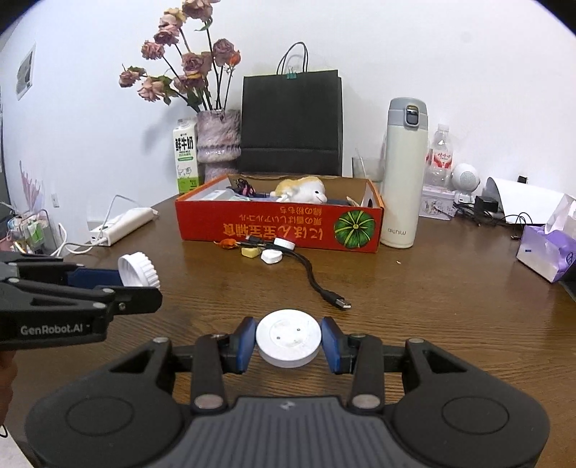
Question: Let me know the depth of the plush toy at [306, 189].
(a) 38 inches
(b) 18 inches
Answer: (b) 18 inches

Question: distance camera the white round disc at [288, 337]
(a) 1 inch
(b) 2 inches
(c) 5 inches
(d) 3 inches
Answer: (c) 5 inches

Question: Can you tell how far the point at [114, 322] is from the camera?
(a) 24 inches
(b) 15 inches
(c) 6 inches
(d) 10 inches
Answer: (d) 10 inches

Question: Camera-to-point at [365, 59] range?
(a) 45 inches
(b) 5 inches
(c) 10 inches
(d) 21 inches
Answer: (d) 21 inches

Question: Do you think the point at [104, 64] or the point at [349, 32] is closer to the camera?
(a) the point at [349, 32]
(b) the point at [104, 64]
Answer: (a) the point at [349, 32]

Question: Camera distance of the point at [454, 221]?
(a) 20 inches
(b) 30 inches
(c) 45 inches
(d) 67 inches
Answer: (a) 20 inches

